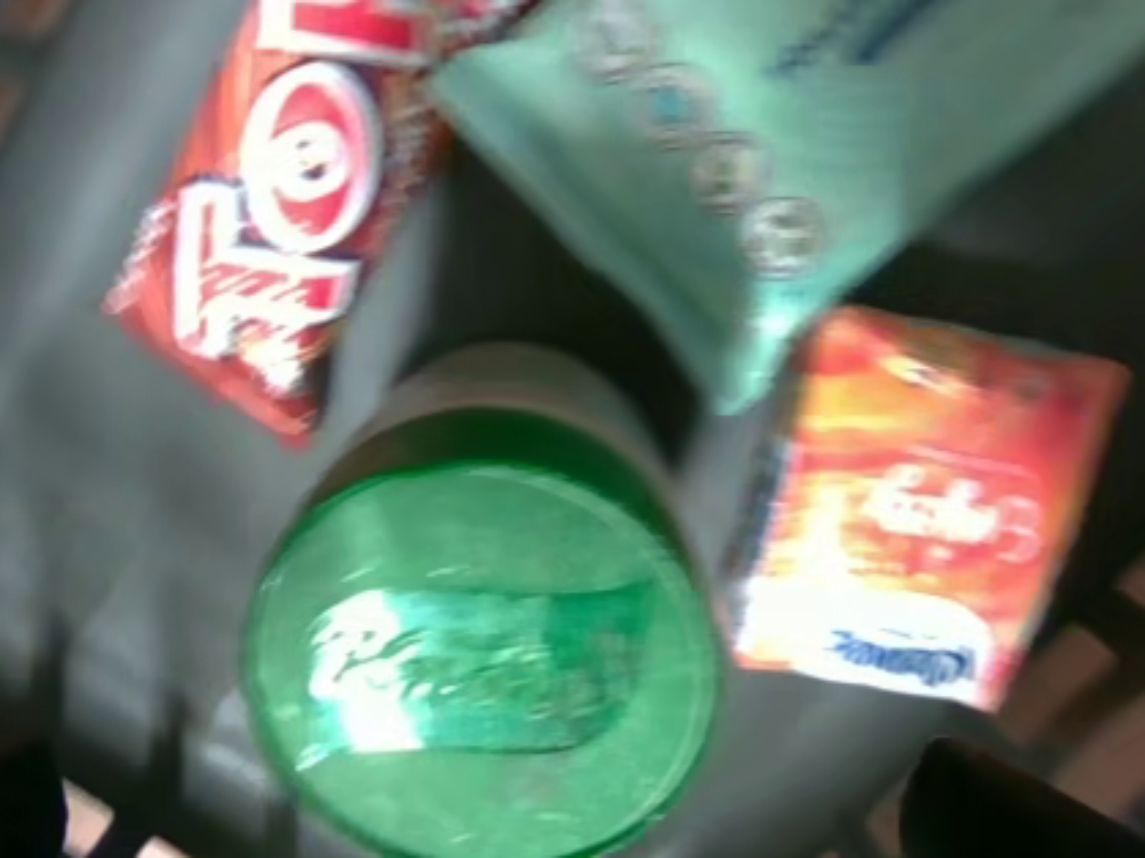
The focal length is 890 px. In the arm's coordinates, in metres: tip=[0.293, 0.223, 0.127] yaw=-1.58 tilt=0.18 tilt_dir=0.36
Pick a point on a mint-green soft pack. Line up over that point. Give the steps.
Mint-green soft pack: pixel (733, 127)
Where the gripper would land: (482, 672)
Gap right in the image ~ 0.039 m
Gap up in the image ~ 0.074 m
Image right, in the arm's axes = (cos(yaw), sin(yaw)) = (cos(-1.58), sin(-1.58)) = (-0.009, -1.000)
Image up, in the arm's axes = (-sin(yaw), cos(yaw)) = (1.000, -0.009)
Move = gap right * image right + gap up * image up = 0.039 * (-0.009, -1.000) + 0.074 * (1.000, -0.009) = (0.074, -0.040) m
New position = tip + move = (0.293, 0.223) + (0.074, -0.040) = (0.367, 0.183) m
Length of the move = sqrt(0.074**2 + (-0.040)**2) = 0.084 m
Lined up already (within 0.02 m)? 0.084 >= 0.02, so no
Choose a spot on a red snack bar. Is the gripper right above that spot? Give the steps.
Red snack bar: pixel (315, 143)
Where the gripper would land: (482, 672)
Gap right in the image ~ -0.035 m
Gap up in the image ~ 0.071 m
Image right, in the arm's axes = (cos(yaw), sin(yaw)) = (cos(-1.58), sin(-1.58)) = (-0.009, -1.000)
Image up, in the arm's axes = (-sin(yaw), cos(yaw)) = (1.000, -0.009)
Move = gap right * image right + gap up * image up = -0.035 * (-0.009, -1.000) + 0.071 * (1.000, -0.009) = (0.071, 0.034) m
New position = tip + move = (0.293, 0.223) + (0.071, 0.034) = (0.364, 0.257) m
Length of the move = sqrt(0.071**2 + 0.034**2) = 0.079 m
Lined up (within 0.02 m)? 0.079 >= 0.02, so no
